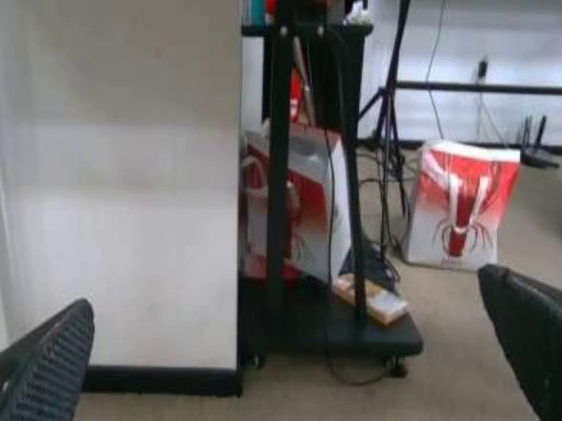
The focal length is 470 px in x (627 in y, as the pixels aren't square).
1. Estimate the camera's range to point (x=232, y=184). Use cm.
86.7 cm.
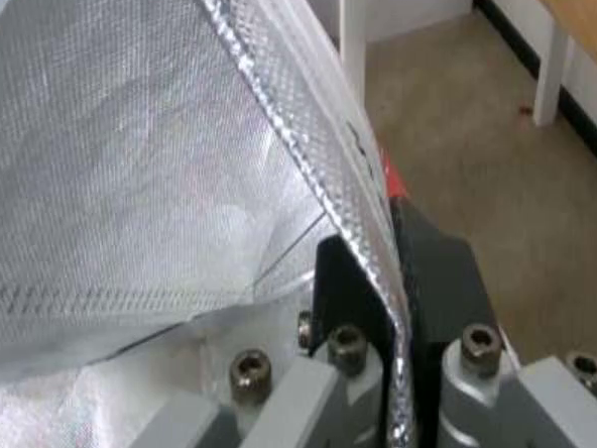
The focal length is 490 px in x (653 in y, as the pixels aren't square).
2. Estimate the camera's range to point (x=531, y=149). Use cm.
117.1 cm.
